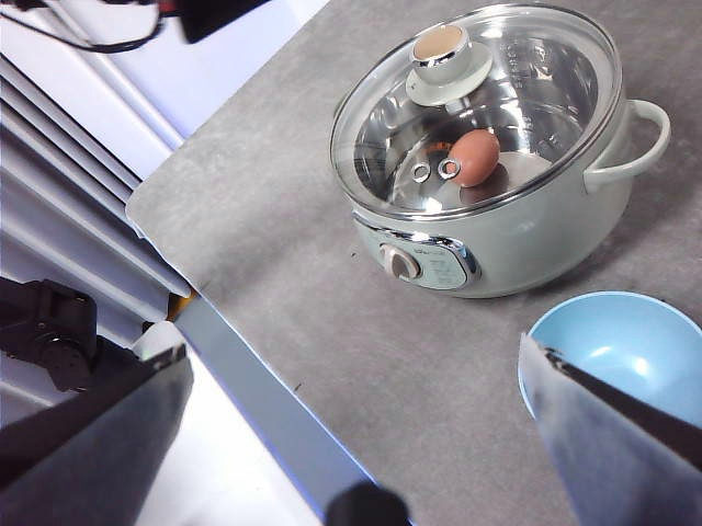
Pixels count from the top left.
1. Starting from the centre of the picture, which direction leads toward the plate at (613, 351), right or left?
right
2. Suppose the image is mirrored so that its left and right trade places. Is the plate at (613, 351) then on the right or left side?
left
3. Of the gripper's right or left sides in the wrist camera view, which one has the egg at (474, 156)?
right
